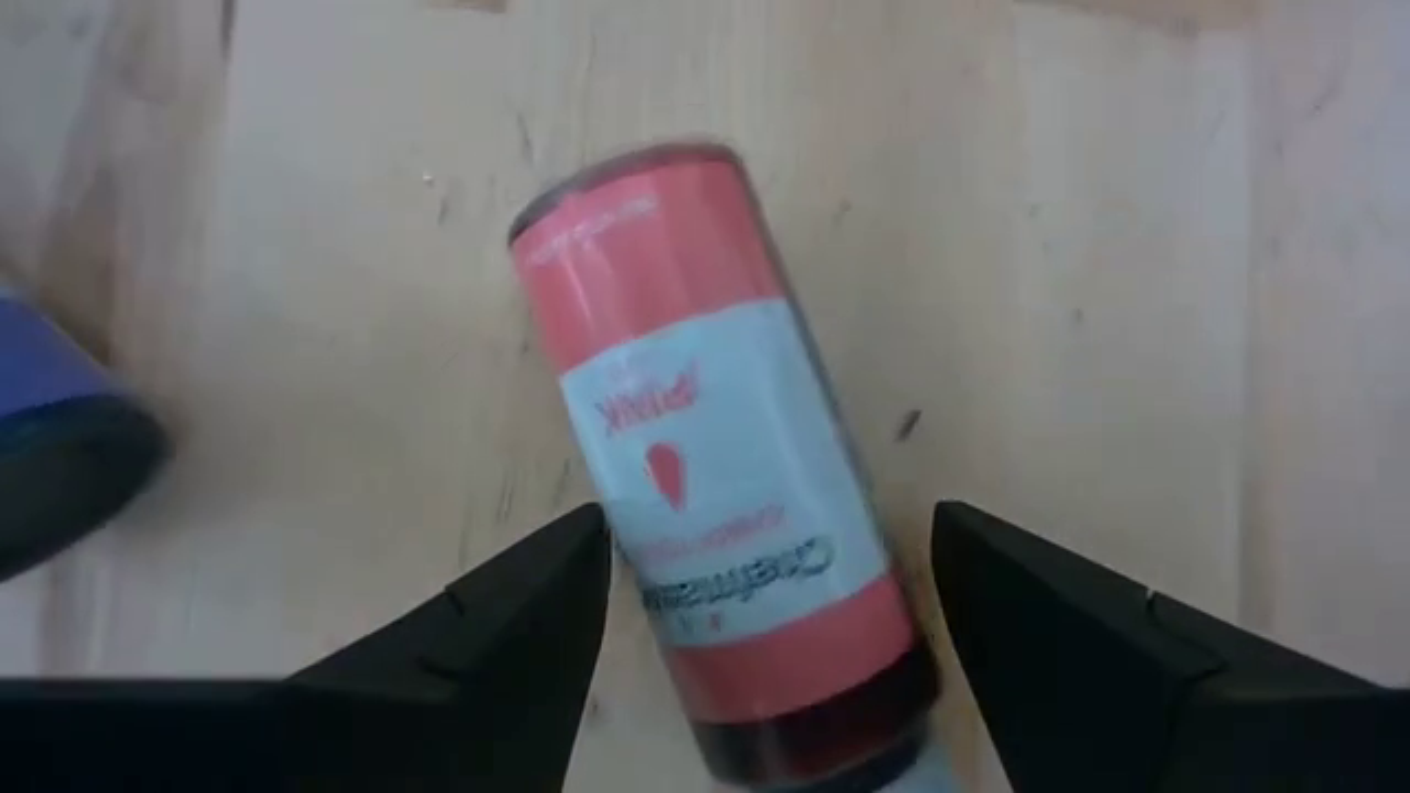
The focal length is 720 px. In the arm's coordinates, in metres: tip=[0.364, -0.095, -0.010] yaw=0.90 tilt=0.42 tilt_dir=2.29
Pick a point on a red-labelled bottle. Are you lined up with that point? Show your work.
Red-labelled bottle: pixel (710, 512)
Going straight down, the gripper lands at: (777, 528)
Offset right in the image ≈ -0.012 m
Offset up in the image ≈ 0.004 m
Image right, in the arm's axes = (cos(yaw), sin(yaw)) = (cos(0.90), sin(0.90)) = (0.622, 0.783)
Image up, in the arm's axes = (-sin(yaw), cos(yaw)) = (-0.783, 0.622)
Move = offset right × image right + offset up × image up = -0.012 × (0.622, 0.783) + 0.004 × (-0.783, 0.622) = (-0.011, -0.007) m
Goal = tip + move = (0.364, -0.095) + (-0.011, -0.007) = (0.353, -0.102) m
Distance to move = √((-0.011)² + (-0.007)²) = 0.013 m
Lined up (within 0.02 m)? 0.013 < 0.02, so yes
